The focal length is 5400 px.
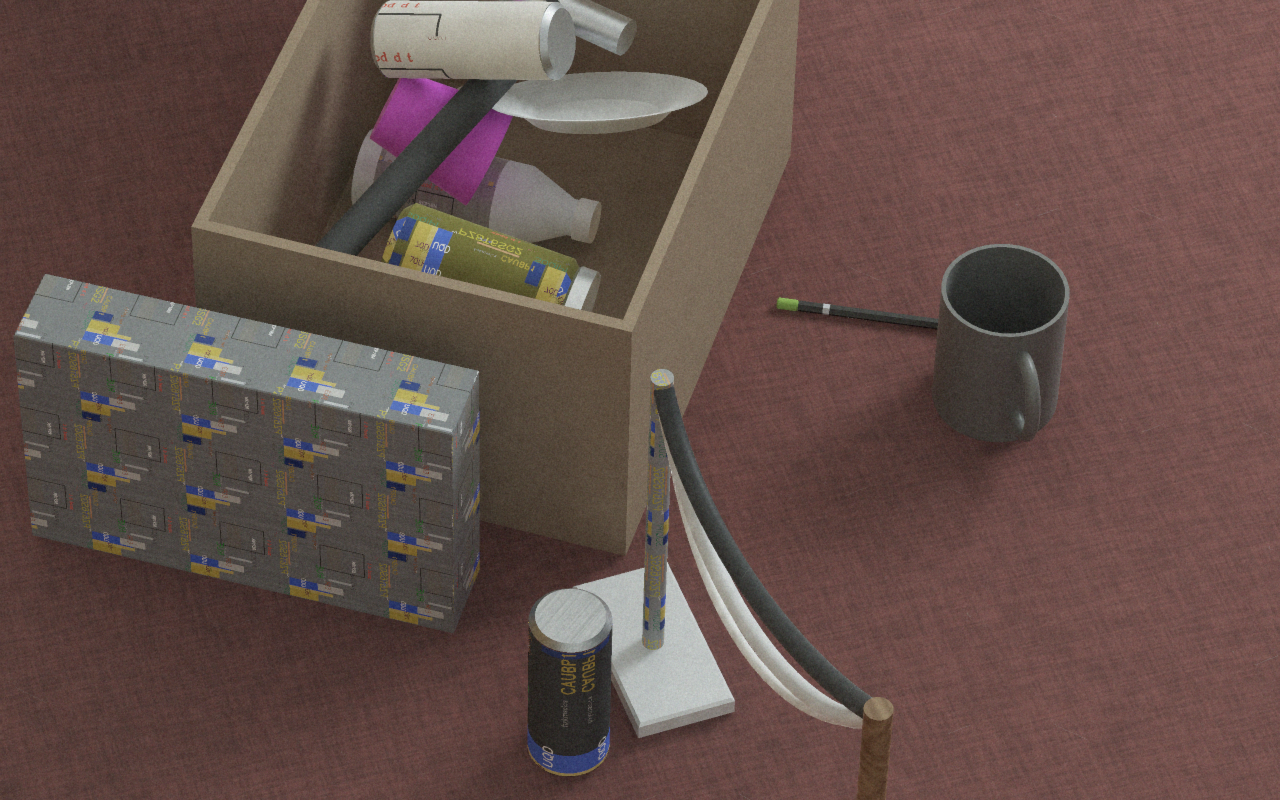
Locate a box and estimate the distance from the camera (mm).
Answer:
(250, 452), 3493 mm

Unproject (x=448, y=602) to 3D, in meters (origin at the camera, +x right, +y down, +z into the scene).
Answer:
(-0.126, 0.133, 3.548)

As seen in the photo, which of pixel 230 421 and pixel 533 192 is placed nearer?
pixel 230 421

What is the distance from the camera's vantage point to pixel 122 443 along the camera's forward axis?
352.3cm

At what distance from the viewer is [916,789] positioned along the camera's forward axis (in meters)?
3.491

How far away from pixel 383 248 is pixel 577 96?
175 millimetres

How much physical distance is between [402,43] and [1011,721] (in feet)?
2.048

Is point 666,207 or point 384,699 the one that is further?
point 666,207

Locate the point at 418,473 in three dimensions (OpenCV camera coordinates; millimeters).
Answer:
(-142, 47, 3462)

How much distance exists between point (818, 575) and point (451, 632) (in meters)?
0.250

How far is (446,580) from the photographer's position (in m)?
3.532

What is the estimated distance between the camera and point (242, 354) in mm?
3468

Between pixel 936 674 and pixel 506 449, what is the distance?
12.63 inches

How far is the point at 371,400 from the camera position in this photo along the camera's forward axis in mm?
3443

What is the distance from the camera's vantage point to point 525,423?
355.3 cm

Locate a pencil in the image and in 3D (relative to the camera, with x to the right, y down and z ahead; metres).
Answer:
(857, 313), at (0.152, -0.060, 3.765)

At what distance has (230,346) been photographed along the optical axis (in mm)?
3472

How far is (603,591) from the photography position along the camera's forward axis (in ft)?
11.741

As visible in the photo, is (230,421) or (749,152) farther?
(749,152)
